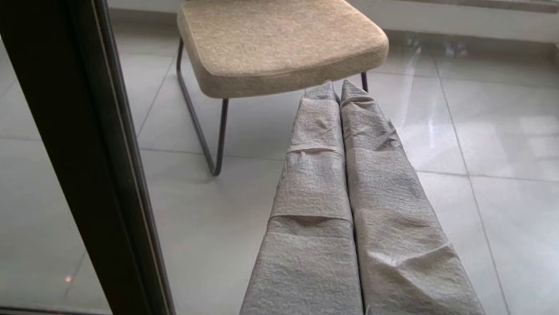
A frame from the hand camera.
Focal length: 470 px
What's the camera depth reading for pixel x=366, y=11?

6.9ft

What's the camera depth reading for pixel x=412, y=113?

6.0ft

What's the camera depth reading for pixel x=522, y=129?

5.8ft

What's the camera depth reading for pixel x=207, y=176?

5.2ft

